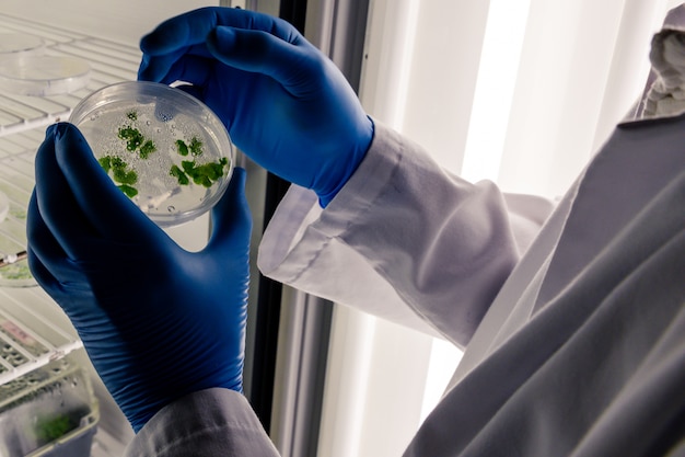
[INFO] width (the blue nitrile glove near 139,282): 0.12 meters
[INFO] the blue nitrile glove near 139,282 distance from lens: 0.60 meters
